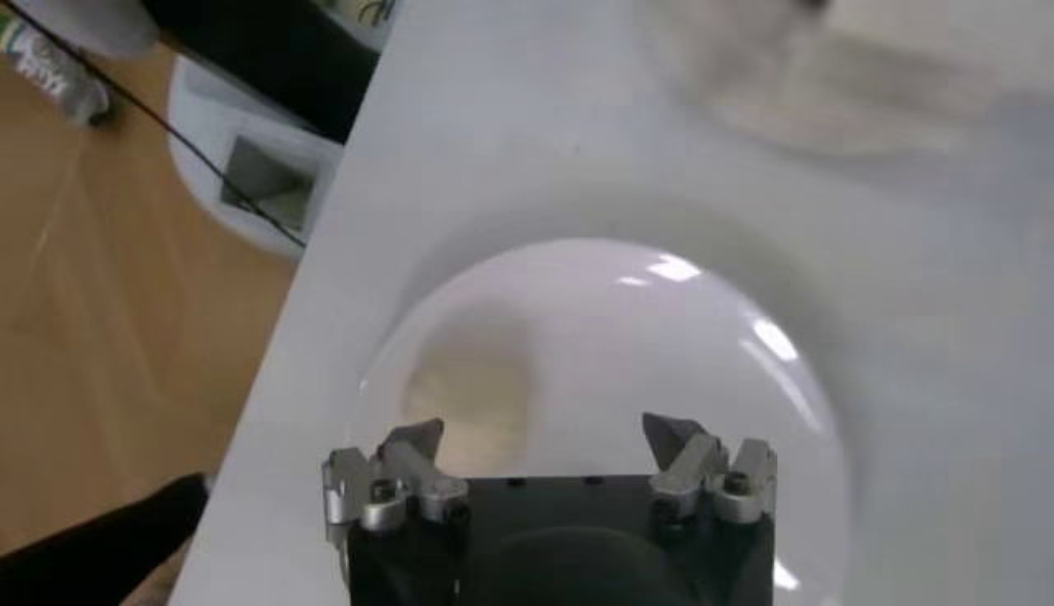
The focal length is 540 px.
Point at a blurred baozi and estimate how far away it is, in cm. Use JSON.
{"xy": [468, 387], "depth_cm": 36.2}
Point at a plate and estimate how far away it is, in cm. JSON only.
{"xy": [661, 363], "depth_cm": 35.7}
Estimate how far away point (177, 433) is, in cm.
118.7
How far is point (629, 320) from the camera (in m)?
0.356
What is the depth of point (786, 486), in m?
0.343
